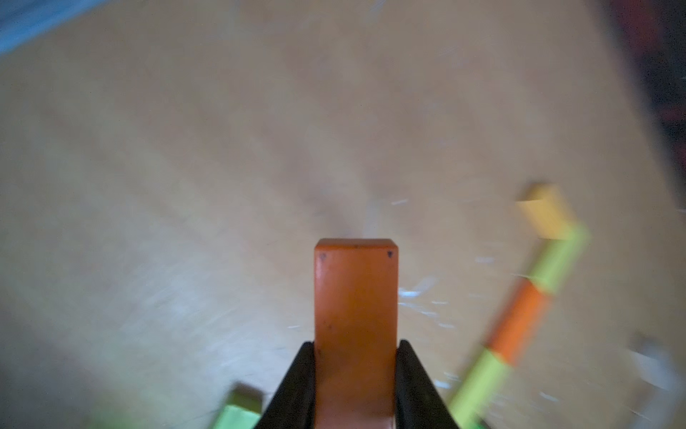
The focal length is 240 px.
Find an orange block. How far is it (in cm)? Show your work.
Pixel: (356, 265)
Edge pixels: (314, 333), (396, 334)
Apparent span = sqrt((396 - 314)^2 + (334 - 333)^2) = 82 px
Real span ≈ 2.8 cm
Distance = focal length * real span / apparent span = 240 * 2.8 / 82 = 8.2 cm
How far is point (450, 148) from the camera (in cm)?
26.1
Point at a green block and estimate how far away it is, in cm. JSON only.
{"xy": [489, 371], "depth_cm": 26.6}
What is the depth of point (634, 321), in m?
0.37
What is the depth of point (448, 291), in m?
0.26
